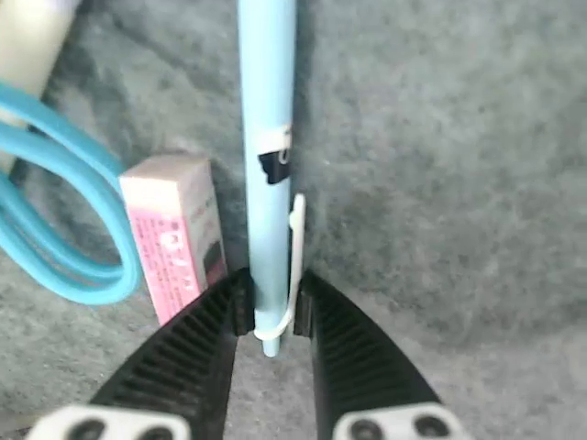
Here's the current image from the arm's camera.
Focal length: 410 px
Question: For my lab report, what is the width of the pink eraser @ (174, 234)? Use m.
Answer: It measures about 0.021 meters.

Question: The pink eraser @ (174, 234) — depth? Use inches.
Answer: It's about 3.9 inches away.

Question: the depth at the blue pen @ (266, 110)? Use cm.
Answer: Around 8.4 centimeters.

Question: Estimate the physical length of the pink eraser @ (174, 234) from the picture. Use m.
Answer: I make the pink eraser @ (174, 234) about 0.038 meters.

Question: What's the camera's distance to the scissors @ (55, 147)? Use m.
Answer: Depth: 0.095 meters.

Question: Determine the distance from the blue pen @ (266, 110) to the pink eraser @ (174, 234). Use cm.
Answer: Around 3.7 centimeters.

